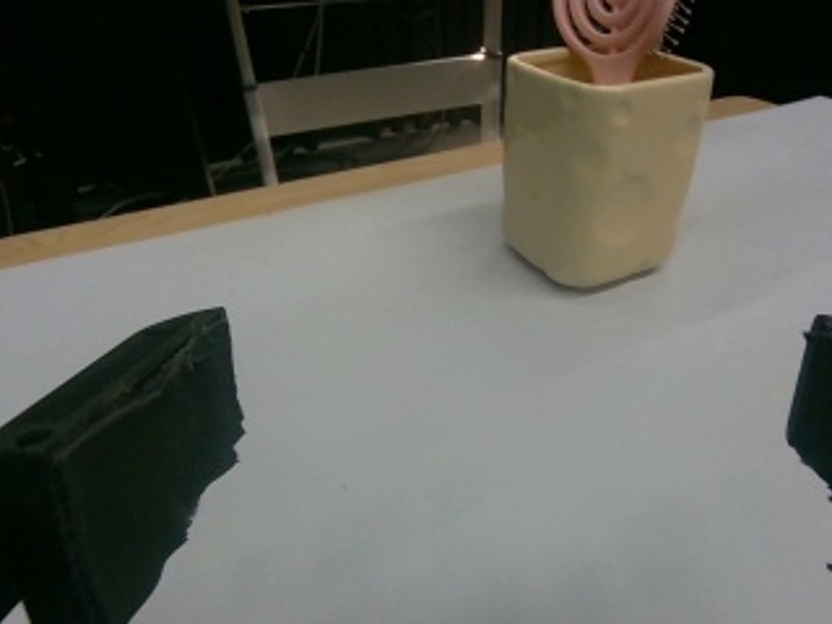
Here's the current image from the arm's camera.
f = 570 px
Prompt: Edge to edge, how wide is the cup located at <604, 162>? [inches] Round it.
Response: 4in.

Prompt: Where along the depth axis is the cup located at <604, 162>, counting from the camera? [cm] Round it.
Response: 26cm.

